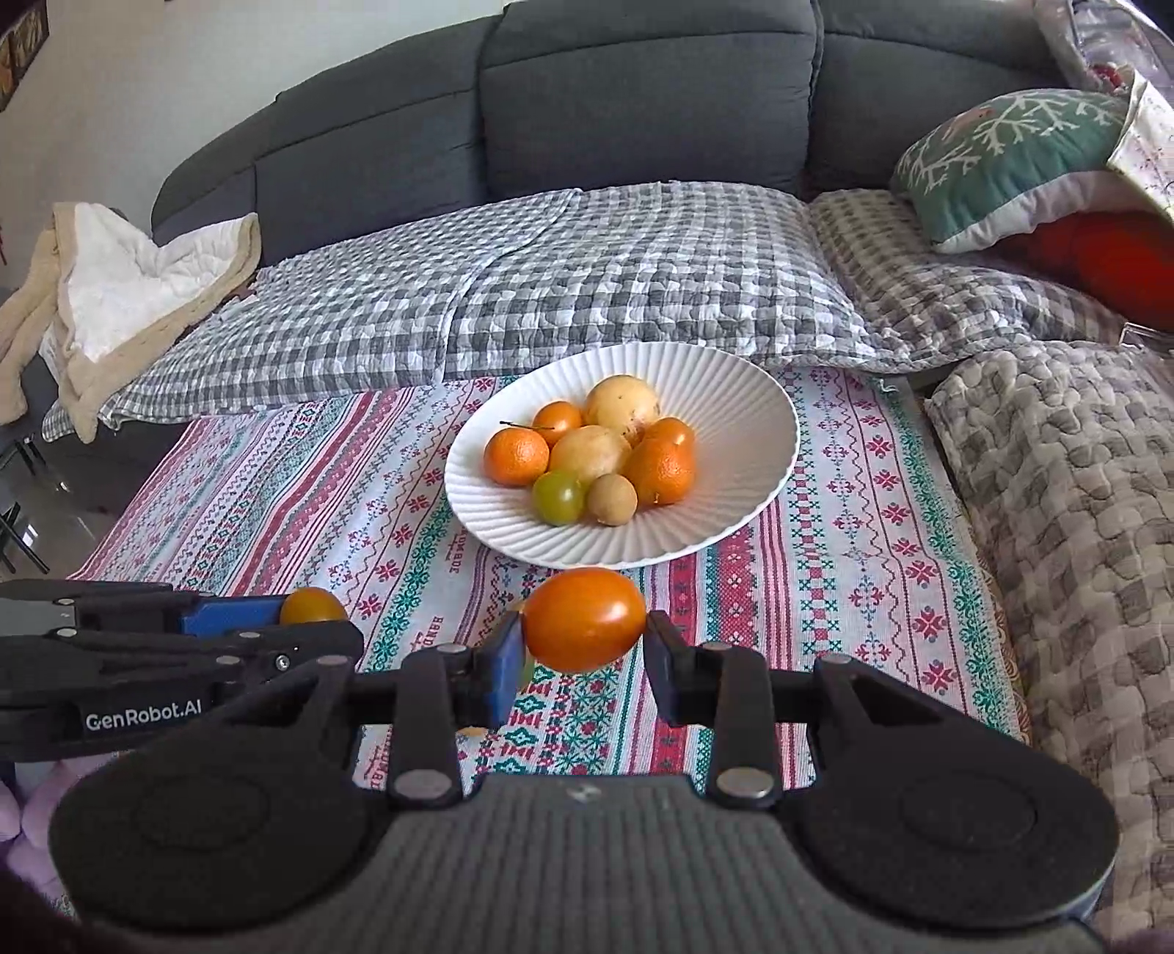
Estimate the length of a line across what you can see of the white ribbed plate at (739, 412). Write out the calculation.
Real size: about 20.5 cm
Opposite edges: (446, 489), (797, 424)
Apparent size = sqrt((797 - 446)^2 + (489 - 424)^2) = 357 px
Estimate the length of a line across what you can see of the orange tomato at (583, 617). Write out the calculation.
Real size: about 2.7 cm
Opposite edges: (571, 569), (596, 669)
Apparent size = sqrt((596 - 571)^2 + (669 - 569)^2) = 103 px
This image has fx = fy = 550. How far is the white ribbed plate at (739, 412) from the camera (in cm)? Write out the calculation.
Distance = focal length * real size / apparent size = 550 * 20.5 / 357 = 31.6 cm
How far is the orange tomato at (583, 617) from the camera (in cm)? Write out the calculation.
Distance = focal length * real size / apparent size = 550 * 2.7 / 103 = 14.4 cm
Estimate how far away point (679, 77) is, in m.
0.65
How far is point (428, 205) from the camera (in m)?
0.88
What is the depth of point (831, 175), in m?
0.67
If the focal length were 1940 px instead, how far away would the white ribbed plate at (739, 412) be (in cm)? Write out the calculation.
Distance = focal length * real size / apparent size = 1940 * 20.5 / 357 = 111.4 cm
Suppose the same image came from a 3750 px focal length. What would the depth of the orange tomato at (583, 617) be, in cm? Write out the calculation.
Distance = focal length * real size / apparent size = 3750 * 2.7 / 103 = 98.3 cm
